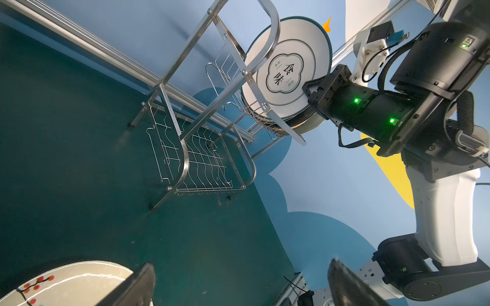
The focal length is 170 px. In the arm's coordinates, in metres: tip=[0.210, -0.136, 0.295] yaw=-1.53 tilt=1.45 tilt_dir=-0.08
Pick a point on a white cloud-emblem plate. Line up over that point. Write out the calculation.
White cloud-emblem plate: pixel (286, 76)
Spot straight below the gripper: below the picture
Offset right in the picture ≈ 0.058 m
Offset up in the picture ≈ 0.384 m
Picture right, in the arm's axes = (cos(yaw), sin(yaw)) = (cos(-1.53), sin(-1.53)) = (0.041, -0.999)
Picture up, in the arm's axes = (-sin(yaw), cos(yaw)) = (0.999, 0.041)
Move = offset right × picture right + offset up × picture up = 0.058 × (0.041, -0.999) + 0.384 × (0.999, 0.041) = (0.386, -0.042) m
Goal = tip + move = (0.210, -0.136) + (0.386, -0.042) = (0.596, -0.178) m
Distance to move = √(0.386² + (-0.042)²) = 0.388 m
Lined up before moving (within 0.02 m)? 0.388 ≥ 0.02, so no
